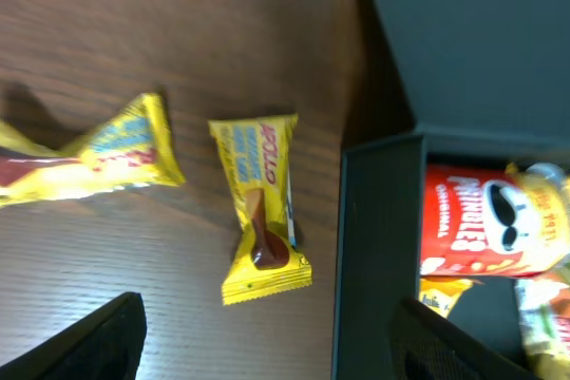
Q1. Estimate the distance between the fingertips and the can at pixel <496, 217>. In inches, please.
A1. From the fingertips, the distance to the can at pixel <496, 217> comes to 6 in.

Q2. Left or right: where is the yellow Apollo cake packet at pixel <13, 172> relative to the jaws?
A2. For alignment with the yellow Apollo cake packet at pixel <13, 172>, the direction of travel is left.

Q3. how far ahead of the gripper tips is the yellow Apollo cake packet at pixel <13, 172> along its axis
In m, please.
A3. To be level with the yellow Apollo cake packet at pixel <13, 172>, the gripper must still advance 0.08 m.

